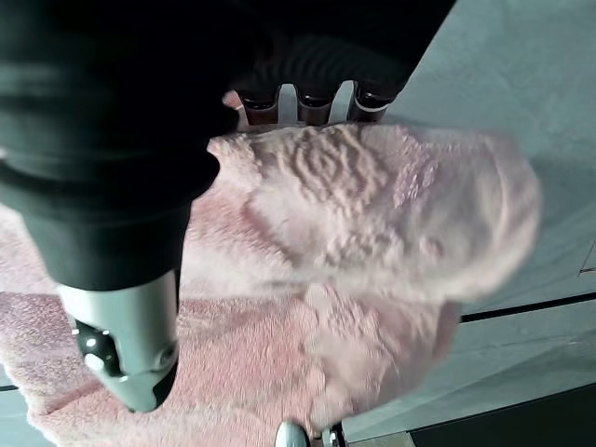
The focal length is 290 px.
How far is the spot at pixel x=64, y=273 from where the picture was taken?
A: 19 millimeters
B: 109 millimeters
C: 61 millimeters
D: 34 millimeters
C
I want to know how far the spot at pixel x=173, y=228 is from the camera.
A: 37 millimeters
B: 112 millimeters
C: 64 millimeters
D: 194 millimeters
C
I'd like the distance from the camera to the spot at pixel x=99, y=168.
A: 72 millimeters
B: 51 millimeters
B
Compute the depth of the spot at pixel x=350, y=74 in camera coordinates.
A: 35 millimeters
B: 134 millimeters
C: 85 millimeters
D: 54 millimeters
C
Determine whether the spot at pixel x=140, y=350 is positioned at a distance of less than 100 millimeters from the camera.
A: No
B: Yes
B
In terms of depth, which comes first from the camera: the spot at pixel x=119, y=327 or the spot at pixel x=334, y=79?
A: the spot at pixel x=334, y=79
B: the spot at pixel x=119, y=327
B
